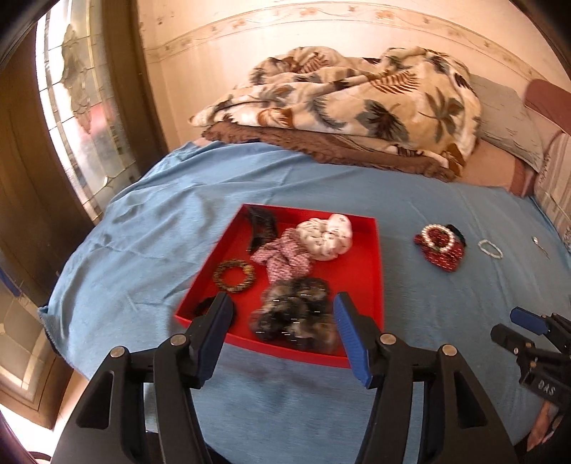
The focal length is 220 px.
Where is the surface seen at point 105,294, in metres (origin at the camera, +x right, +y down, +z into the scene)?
(-0.320, 0.098, 0.287)

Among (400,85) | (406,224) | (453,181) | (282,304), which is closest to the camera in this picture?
(282,304)

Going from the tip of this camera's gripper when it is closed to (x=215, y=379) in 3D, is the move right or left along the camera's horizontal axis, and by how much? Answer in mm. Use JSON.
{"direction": "left", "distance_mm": 75}

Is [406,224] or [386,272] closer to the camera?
[386,272]

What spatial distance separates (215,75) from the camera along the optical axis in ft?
2.552

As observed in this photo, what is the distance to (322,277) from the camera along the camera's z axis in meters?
0.303

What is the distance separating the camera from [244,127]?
0.647 meters

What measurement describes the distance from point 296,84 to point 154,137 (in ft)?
2.723

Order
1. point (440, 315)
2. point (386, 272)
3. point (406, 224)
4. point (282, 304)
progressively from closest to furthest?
point (282, 304), point (440, 315), point (386, 272), point (406, 224)

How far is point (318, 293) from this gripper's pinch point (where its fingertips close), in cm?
11.2

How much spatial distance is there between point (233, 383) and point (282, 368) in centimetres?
5.6

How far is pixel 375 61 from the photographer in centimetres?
56.0

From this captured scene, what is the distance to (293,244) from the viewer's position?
301 mm

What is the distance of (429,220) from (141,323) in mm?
547

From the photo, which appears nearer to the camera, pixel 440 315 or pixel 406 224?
pixel 440 315

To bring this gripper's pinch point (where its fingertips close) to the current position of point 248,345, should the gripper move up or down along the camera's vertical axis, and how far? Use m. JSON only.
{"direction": "down", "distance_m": 0.081}

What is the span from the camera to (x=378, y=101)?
1.435 feet

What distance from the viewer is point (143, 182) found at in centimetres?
55.5

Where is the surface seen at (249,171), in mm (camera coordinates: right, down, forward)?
(-87, -171, 529)

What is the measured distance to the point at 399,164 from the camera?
20.57 inches

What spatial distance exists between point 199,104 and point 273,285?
1071mm

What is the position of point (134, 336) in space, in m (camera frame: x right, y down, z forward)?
(-0.214, 0.139, 0.238)

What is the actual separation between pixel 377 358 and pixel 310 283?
0.177 m

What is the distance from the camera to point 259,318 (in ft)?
0.713

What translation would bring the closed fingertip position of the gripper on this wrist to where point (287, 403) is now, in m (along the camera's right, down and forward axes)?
(0.004, 0.136, 0.051)

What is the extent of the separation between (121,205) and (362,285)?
2.000ft
